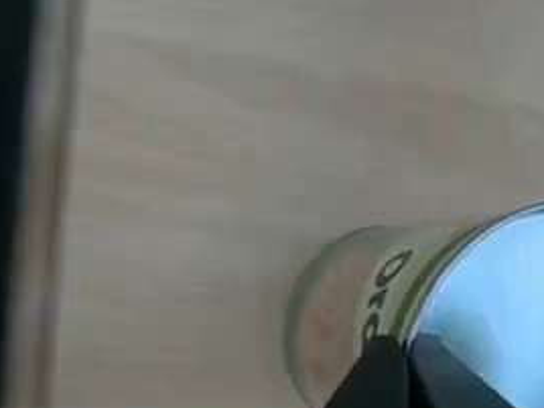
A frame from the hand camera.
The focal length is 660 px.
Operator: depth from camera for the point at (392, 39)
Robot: around 10.0 in
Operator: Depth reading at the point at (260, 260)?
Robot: around 8.9 in
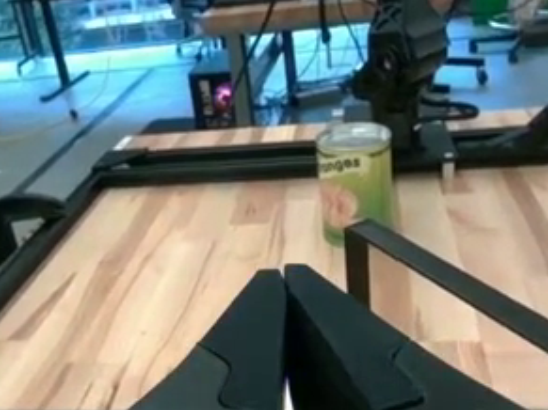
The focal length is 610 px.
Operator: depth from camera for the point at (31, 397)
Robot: around 17.1 in
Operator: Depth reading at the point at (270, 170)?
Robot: around 29.1 in
